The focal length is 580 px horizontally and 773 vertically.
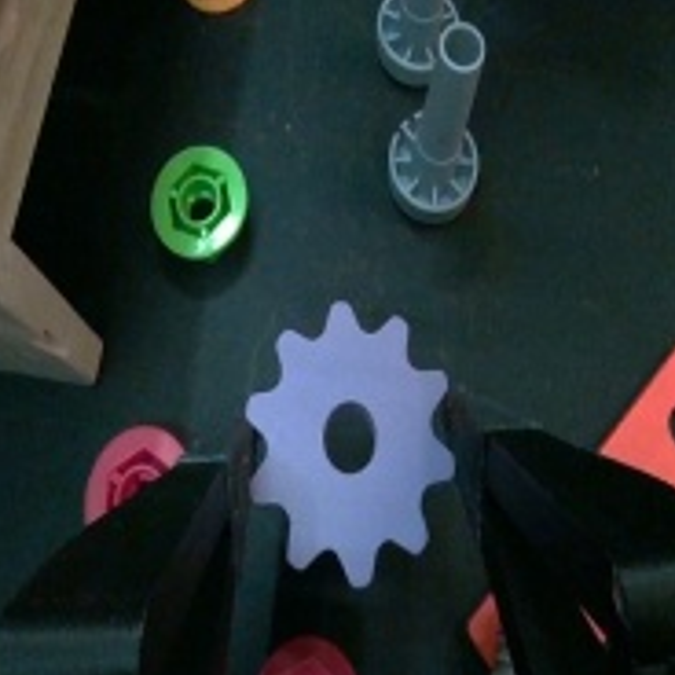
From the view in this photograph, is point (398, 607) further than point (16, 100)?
Yes

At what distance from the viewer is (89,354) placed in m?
0.191

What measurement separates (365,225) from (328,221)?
14 millimetres

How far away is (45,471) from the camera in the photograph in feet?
0.637

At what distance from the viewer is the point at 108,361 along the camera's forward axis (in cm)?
20.5

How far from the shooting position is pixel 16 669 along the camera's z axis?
6.9 centimetres

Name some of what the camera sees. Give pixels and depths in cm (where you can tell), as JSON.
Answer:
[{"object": "green nut", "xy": [199, 203], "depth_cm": 21.4}, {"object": "purple gear", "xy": [357, 434]}]

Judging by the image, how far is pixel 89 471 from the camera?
193 millimetres

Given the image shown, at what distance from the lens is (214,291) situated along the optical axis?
21.3 centimetres

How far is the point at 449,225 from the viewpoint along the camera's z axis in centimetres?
22.1

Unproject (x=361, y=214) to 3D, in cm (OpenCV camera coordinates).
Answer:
(0.9, -3.6, 22.2)

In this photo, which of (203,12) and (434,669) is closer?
(434,669)

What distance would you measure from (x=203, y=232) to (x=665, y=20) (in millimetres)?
210

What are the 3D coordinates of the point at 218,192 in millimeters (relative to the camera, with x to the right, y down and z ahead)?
(-43, -39, 208)

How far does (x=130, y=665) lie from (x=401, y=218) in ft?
0.567

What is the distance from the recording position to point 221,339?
8.20 inches

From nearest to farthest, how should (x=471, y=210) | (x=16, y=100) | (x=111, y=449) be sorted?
(x=16, y=100) < (x=111, y=449) < (x=471, y=210)

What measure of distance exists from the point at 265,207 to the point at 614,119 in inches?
5.71
